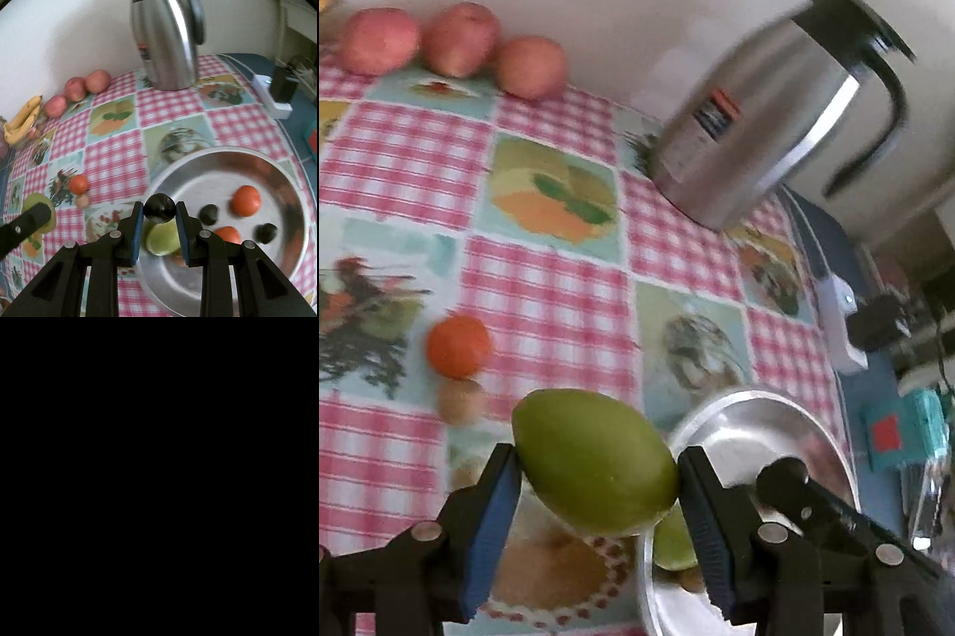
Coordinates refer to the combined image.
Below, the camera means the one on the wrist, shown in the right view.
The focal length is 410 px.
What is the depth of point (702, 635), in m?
0.217
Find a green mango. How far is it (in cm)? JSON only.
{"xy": [597, 464], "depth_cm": 10.1}
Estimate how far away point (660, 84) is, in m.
0.402
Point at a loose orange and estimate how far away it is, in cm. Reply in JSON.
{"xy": [458, 344], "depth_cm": 19.9}
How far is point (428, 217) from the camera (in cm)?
24.9
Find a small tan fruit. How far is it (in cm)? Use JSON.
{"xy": [461, 400], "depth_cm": 19.6}
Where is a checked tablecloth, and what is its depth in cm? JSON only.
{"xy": [388, 178], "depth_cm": 24.5}
